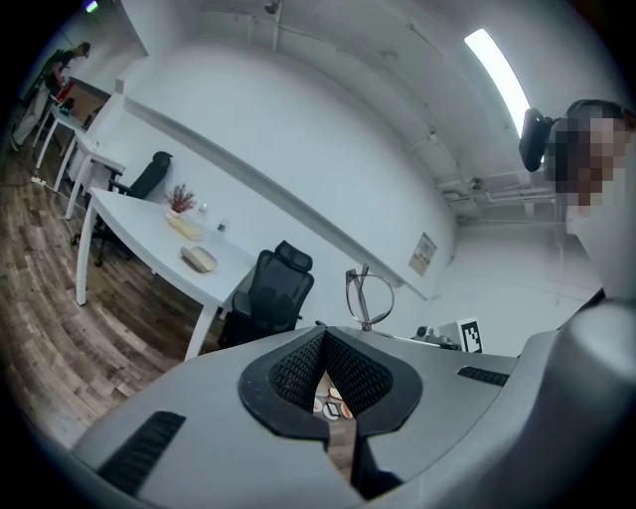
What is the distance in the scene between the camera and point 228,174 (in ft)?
4.141

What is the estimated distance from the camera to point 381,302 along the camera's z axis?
1.879m

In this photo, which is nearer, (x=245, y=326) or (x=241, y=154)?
(x=245, y=326)

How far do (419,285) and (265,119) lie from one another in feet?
9.253

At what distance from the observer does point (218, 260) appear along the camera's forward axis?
79.1 centimetres

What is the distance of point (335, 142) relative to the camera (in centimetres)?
138.1

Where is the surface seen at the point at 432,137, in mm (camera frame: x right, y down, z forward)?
(1268, -1319, 1206)

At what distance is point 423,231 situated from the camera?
73.49 inches

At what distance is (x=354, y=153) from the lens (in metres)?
1.454

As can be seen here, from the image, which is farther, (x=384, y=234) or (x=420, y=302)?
(x=420, y=302)

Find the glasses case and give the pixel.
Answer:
(200, 259)

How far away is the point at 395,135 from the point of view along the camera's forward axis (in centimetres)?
157.6

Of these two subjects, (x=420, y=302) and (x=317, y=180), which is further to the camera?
(x=420, y=302)

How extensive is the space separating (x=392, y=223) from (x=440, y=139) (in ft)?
3.959

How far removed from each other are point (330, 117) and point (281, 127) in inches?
22.29

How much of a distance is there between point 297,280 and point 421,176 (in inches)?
85.84

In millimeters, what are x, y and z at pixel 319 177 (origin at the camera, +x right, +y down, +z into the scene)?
(-10, -754, 1383)

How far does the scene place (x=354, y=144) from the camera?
1.442 m
